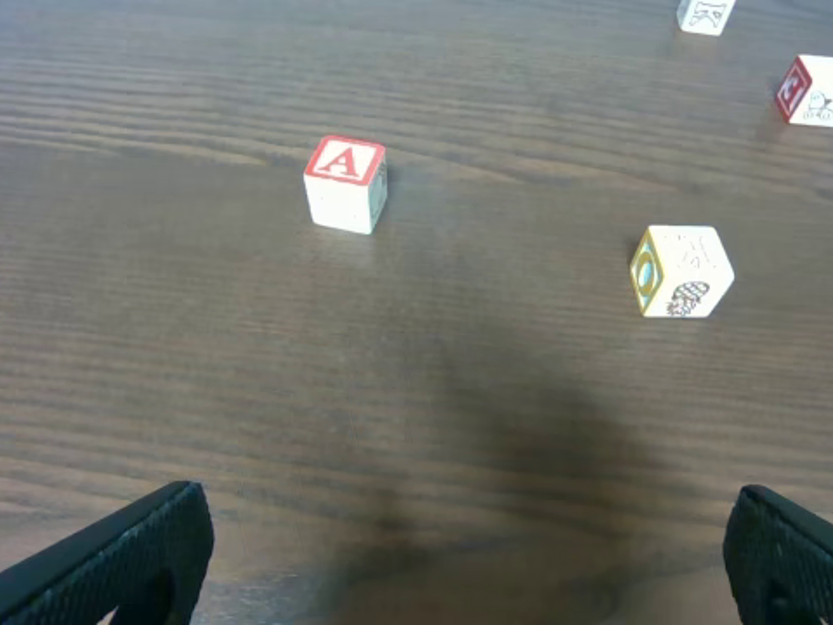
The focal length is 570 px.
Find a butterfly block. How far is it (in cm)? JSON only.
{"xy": [819, 87], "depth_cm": 32.6}
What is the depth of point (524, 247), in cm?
27.3
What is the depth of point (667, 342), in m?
0.246
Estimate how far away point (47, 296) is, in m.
0.239
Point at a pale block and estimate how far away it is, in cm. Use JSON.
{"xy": [681, 271], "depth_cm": 23.0}
